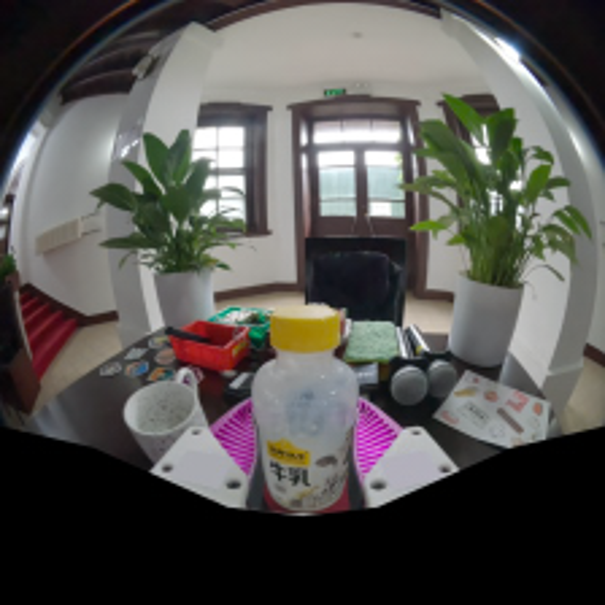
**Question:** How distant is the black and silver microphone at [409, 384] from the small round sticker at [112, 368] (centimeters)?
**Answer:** 55.4 centimetres

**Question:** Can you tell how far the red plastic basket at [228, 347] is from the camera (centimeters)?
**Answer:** 37.9 centimetres

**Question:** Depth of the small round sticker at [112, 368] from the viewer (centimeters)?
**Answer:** 36.1 centimetres

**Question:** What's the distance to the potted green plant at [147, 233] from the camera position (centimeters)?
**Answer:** 43.6 centimetres

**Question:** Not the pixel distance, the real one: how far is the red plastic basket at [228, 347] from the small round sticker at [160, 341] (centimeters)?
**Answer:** 25.3 centimetres

